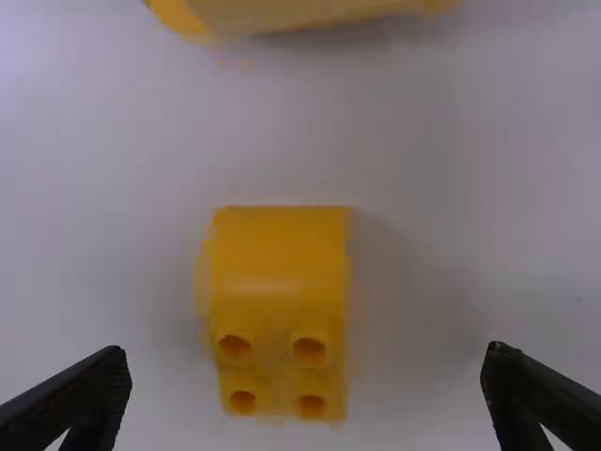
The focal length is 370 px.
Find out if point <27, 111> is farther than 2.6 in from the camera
yes
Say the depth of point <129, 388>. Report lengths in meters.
0.096
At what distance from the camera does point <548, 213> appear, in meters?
0.083
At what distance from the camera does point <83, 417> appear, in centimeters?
7.8
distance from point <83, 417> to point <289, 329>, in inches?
1.9
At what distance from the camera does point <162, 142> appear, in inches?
3.4
